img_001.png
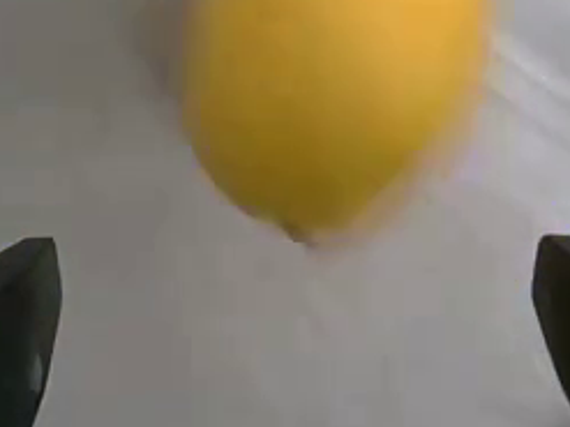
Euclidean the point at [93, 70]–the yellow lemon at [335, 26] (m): 0.059
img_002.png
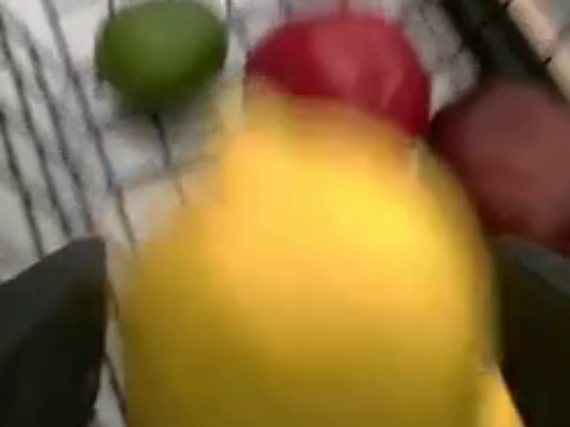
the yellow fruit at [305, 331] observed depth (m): 0.081
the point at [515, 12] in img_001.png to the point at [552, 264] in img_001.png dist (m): 0.085
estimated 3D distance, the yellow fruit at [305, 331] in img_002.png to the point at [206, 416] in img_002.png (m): 0.015
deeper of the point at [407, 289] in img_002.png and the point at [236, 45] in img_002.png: point at [236, 45] in img_002.png
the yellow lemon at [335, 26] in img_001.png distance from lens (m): 0.109
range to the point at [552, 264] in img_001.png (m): 0.106
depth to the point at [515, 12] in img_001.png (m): 0.171
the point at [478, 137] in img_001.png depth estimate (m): 0.183
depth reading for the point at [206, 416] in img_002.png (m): 0.085
